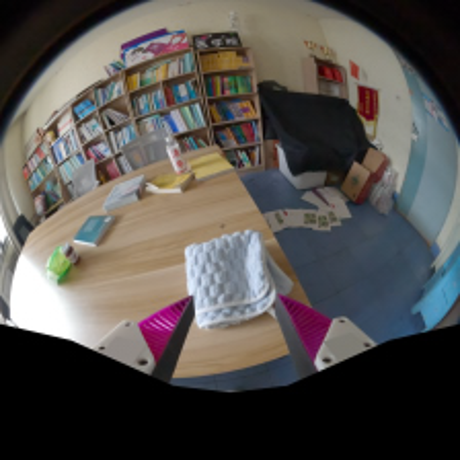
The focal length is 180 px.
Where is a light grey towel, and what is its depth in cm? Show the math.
Pixel: (233, 278)
Edge pixels: (189, 292), (276, 265)
Size in pixels = √((276 - 189)² + (292 - 265)²) = 91 px
Actual size ≈ 19.3 cm
Distance from the camera = focal length · actual size / size in pixels = 180 · 19.3 / 91 = 38.2 cm
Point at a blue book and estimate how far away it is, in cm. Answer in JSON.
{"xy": [91, 233], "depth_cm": 62.7}
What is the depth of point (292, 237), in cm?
141.3
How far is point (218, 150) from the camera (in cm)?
103.7
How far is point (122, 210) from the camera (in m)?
0.734
